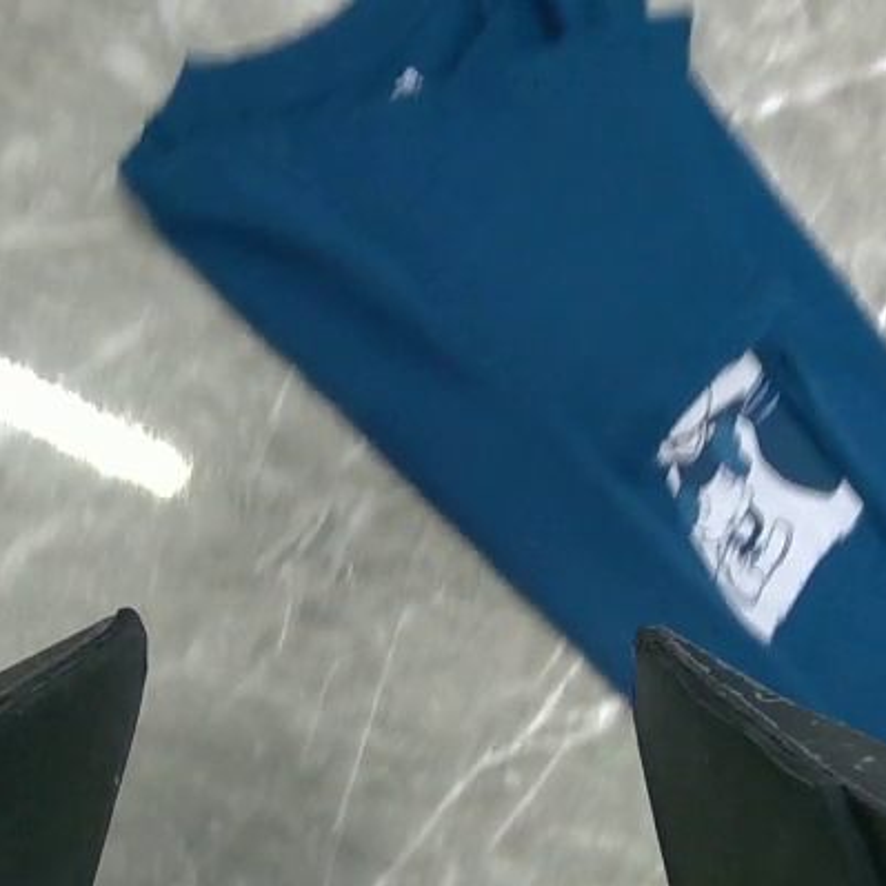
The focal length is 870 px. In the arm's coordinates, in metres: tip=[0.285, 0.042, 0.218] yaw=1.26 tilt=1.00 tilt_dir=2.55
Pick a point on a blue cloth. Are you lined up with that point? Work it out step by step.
Blue cloth: pixel (485, 212)
Going straight down, the gripper lands at: (201, 613)
Offset right in the picture ≈ 0.116 m
Offset up in the picture ≈ 0.176 m
Picture right, in the arm's axes = (cos(yaw), sin(yaw)) = (cos(1.26), sin(1.26)) = (0.306, 0.952)
Picture up, in the arm's axes = (-sin(yaw), cos(yaw)) = (-0.952, 0.306)
Move = offset right × picture right + offset up × picture up = 0.116 × (0.306, 0.952) + 0.176 × (-0.952, 0.306) = (-0.132, 0.164) m
New position = tip + move = (0.285, 0.042) + (-0.132, 0.164) = (0.153, 0.206) m
Length of the move = √((-0.132)² + 0.164²) = 0.211 m
Lined up (within 0.02 m)? 0.211 ≥ 0.02, so no
